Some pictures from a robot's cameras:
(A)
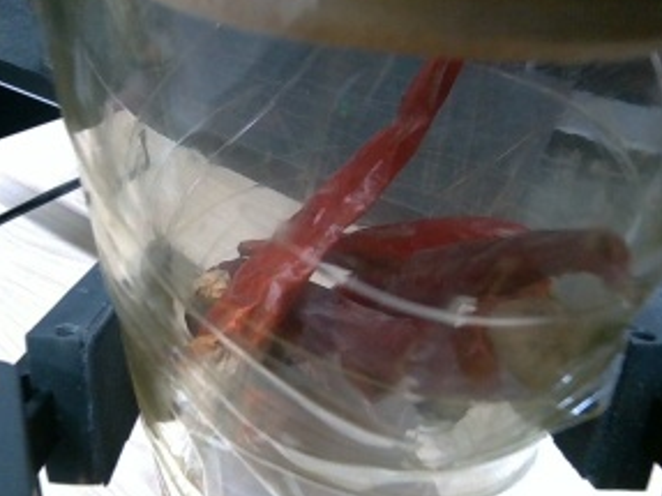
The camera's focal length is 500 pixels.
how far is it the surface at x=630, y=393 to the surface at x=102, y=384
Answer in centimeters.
7.7
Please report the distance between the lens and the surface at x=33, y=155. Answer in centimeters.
60.3
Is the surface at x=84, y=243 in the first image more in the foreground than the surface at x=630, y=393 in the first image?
nope
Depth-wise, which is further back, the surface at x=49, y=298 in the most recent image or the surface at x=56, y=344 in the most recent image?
surface at x=49, y=298 in the most recent image
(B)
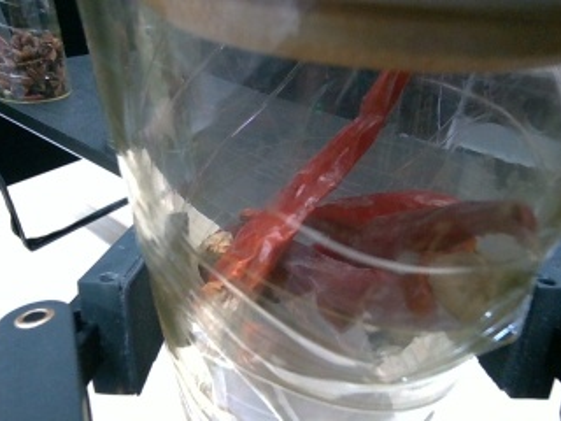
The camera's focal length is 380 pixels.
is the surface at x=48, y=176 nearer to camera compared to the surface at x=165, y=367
nope
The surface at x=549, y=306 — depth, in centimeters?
7.2
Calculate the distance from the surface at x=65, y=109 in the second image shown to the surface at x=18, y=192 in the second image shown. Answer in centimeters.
35.6
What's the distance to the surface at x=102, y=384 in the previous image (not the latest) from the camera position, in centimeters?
7.2
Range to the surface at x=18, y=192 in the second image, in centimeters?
59.4
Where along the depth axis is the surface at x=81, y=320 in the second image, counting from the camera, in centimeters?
7.1
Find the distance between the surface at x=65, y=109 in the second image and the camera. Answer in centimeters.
32.9
